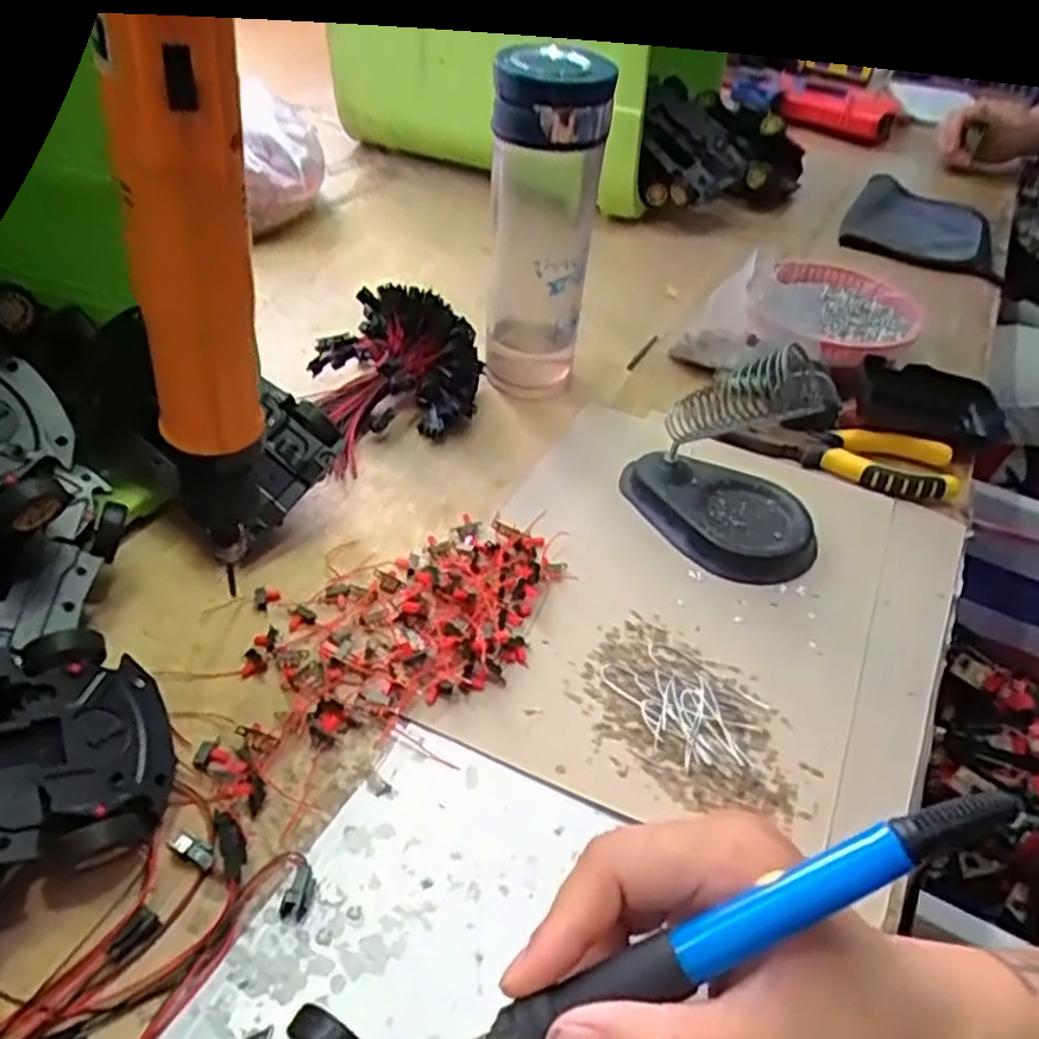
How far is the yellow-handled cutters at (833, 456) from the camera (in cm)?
52.5
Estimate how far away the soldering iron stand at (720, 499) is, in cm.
44.3
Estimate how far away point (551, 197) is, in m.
0.487
